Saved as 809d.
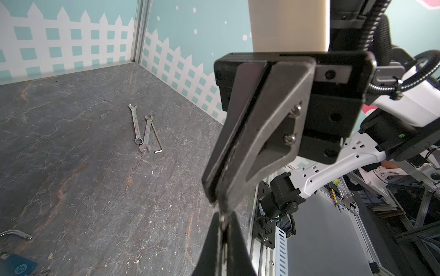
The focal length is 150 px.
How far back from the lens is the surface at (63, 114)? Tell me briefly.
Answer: The depth is 39.1 centimeters.
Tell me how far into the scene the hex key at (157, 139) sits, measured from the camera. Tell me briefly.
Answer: Estimated at 48.0 centimeters.
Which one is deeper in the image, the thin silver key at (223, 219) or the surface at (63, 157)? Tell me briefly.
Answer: It's the surface at (63, 157).
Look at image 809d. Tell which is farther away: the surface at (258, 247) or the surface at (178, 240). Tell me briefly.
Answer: The surface at (258, 247) is the farther one.
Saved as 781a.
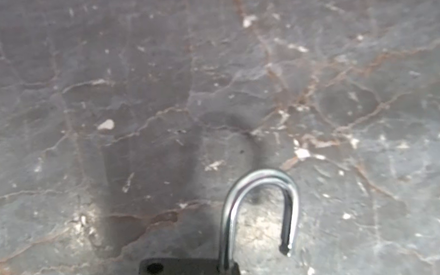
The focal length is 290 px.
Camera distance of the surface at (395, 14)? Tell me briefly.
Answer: Roughly 10.8 centimeters.
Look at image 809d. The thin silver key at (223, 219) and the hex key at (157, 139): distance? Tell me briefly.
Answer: About 45.2 centimeters apart.
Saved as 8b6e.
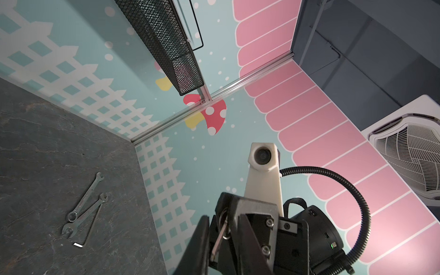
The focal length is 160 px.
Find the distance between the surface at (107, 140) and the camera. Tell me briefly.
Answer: Depth: 61.1 centimeters.
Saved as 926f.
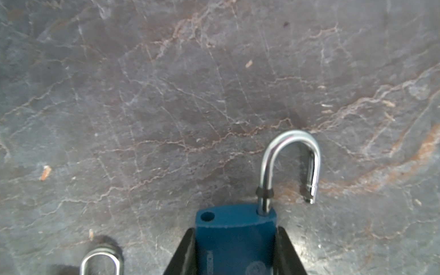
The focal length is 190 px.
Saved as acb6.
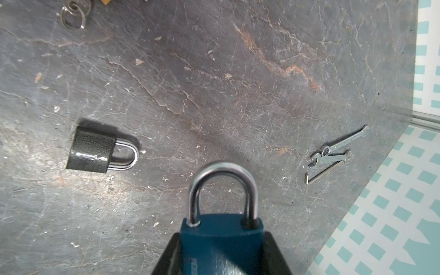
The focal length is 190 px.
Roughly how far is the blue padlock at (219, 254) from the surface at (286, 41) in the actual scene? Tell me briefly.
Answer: Just about 22.7 centimeters.
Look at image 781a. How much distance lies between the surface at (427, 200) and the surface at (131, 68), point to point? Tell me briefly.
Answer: It's about 12.6 centimeters.
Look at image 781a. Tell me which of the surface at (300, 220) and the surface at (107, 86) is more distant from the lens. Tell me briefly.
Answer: The surface at (300, 220) is the more distant one.
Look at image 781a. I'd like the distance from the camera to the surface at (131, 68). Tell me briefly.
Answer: Approximately 9.3 centimeters.
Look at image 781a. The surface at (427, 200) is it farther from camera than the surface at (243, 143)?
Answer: yes
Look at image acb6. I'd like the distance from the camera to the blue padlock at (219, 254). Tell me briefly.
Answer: Looks like 7.8 centimeters.
